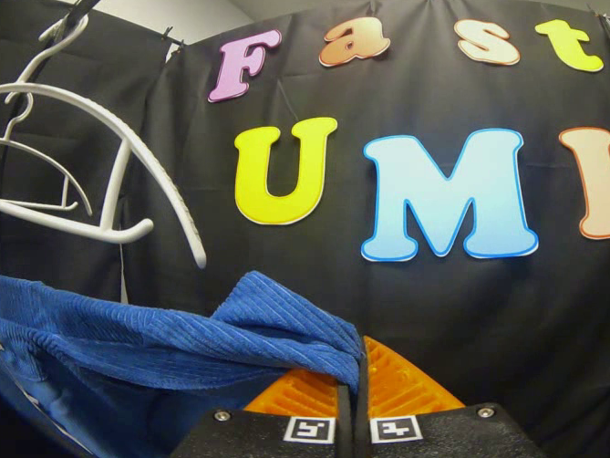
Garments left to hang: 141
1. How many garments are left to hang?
There are 141 garments left to hang.
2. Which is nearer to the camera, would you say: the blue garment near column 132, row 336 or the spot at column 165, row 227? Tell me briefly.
the blue garment near column 132, row 336
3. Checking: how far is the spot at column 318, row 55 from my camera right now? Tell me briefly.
The spot at column 318, row 55 sits about 771 millimeters away.
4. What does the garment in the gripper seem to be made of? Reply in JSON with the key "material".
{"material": "corduroy"}
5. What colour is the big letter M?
The big letter M is light blue.
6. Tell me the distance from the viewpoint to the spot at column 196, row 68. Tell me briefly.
The depth is 984 millimeters.
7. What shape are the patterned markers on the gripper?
The patterned markers are square.
